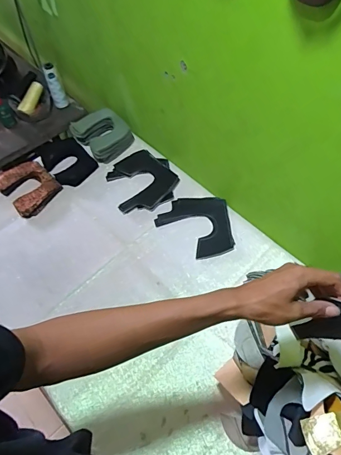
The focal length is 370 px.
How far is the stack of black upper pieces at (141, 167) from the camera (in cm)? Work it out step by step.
Edge pixels: (118, 209), (176, 174)
Real size: about 18.9 cm
Size in pixels = sqrt((176 - 118)^2 + (209 - 174)^2) = 68 px
Distance = focal length * real size / size in pixels = 370 * 18.9 / 68 = 102.8 cm
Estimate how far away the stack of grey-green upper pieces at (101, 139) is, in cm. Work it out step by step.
Edge pixels: (82, 117), (120, 156)
Real size: about 16.2 cm
Size in pixels = sqrt((120 - 82)^2 + (156 - 117)^2) = 54 px
Distance = focal length * real size / size in pixels = 370 * 16.2 / 54 = 111.0 cm
